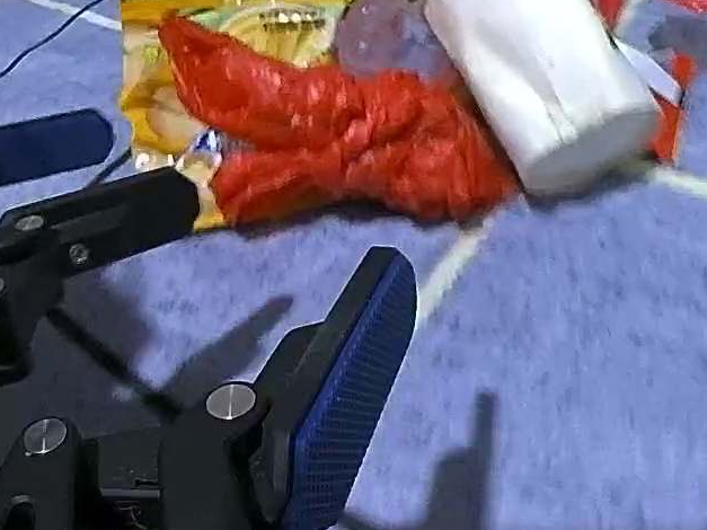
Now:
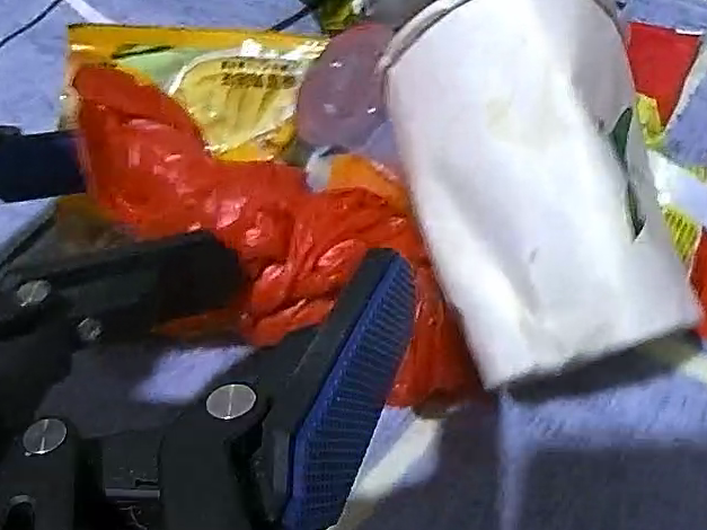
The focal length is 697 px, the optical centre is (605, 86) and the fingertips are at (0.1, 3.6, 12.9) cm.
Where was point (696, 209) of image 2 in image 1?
[644, 74]
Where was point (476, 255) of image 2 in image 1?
[510, 80]
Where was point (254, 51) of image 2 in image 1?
[284, 5]
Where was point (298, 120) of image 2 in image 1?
[336, 52]
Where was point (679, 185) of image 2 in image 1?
[631, 56]
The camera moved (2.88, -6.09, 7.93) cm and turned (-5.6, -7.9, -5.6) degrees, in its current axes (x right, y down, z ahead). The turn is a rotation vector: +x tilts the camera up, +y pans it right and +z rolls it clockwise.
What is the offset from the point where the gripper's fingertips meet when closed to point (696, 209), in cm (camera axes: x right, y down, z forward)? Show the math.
Match in image 1: (644, 74)
Lens distortion: small
Corrected for the turn = (644, 74) rotated by (5.6, 7.9, 5.6) degrees = (747, 13)
Parallax in y = 13 − 209 = -196 px
Pixels from centre = 13 − 86 = -73 px
Depth = (focal length × move down − pixels from centre × move ahead) ÷ parallax = (697 × (-6.09) − (-73) × 7.93) ÷ (-196) = (-4244.73 − (-578.89)) ÷ (-196) = -3665.84 ÷ (-196) = 18.7 cm
Right of the camera = (x − centre x) × depth ÷ focal length = (696 − 605) × 18.7 ÷ 697 = 2.4 cm
Down from the camera = (y − centre y) × depth ÷ focal length = (209 − 86) × 18.7 ÷ 697 = 3.3 cm
From the fingertips = (right, down, depth) − fingertips = (2.4, 3.3, 18.7) − (0.1, 3.6, 12.9) = (2.3, -0.3, 5.8) cm
Would closing now pinch that exact spot? no
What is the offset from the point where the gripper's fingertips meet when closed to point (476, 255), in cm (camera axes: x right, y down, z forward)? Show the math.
Match in image 1: (510, 80)
Lens distortion: small
Corrected for the turn = (510, 80) rotated by (5.6, 7.9, 5.6) degrees = (611, 7)
Parallax in y = 7 − 255 = -248 px
Pixels from centre = 7 − 86 = -79 px
Depth = (focal length × move down − pixels from centre × move ahead) ÷ parallax = (697 × (-6.09) − (-79) × 7.93) ÷ (-248) = (-4244.73 − (-626.47)) ÷ (-248) = -3618.26 ÷ (-248) = 14.6 cm
Right of the camera ≈ -2.8 cm
Down from the camera ≈ 3.7 cm
From the fingertips = (right, down, depth) − fingertips = (-2.8, 3.7, 14.6) − (0.1, 3.6, 12.9) = (-2.9, 0.1, 1.7) cm
Would closing now pinch that exact spot? no
